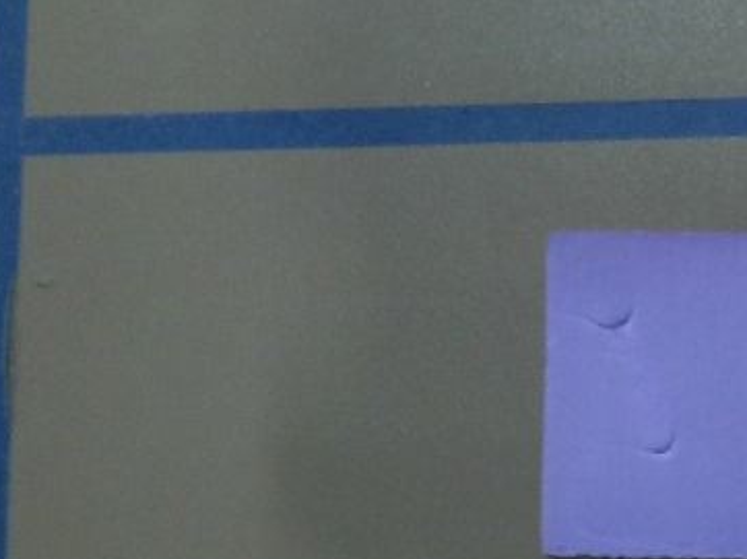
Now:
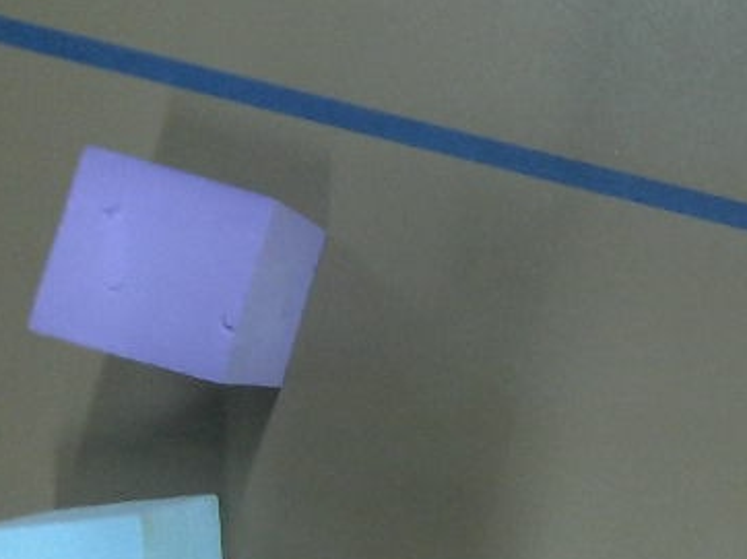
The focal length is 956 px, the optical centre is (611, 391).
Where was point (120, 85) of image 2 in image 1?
[457, 164]
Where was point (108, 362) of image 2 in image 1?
out of view
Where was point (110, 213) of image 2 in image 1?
[619, 329]
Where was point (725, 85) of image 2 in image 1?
out of view
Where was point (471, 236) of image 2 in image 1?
out of view
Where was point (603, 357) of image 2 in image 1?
out of view
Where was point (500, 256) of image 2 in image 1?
out of view
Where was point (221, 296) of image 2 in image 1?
out of view
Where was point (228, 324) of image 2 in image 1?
out of view
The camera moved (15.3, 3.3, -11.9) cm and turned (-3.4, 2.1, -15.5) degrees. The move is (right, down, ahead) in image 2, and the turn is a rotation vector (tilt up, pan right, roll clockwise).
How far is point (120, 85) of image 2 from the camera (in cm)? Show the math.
In image 1: (457, 164)
Lens distortion: small
Corrected for the turn = (457, 164) rotated by (3.4, -2.1, 15.5) degrees = (494, 64)
Parallax in x = 494 - 120 = 374 px
Pixels from centre = 494 - 611 = -117 px
Depth = (focal length * move right - pixels from centre * move ahead) / parallax = (956 * 15.3 - (-117) * (-11.9)) / 374 = (14626.8 - 1392.3) / 374 = 13234.5 / 374 = 35.4 cm
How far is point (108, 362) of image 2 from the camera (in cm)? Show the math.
In image 1: out of view, so can't triangulate
Depth ≈ 35.1 cm
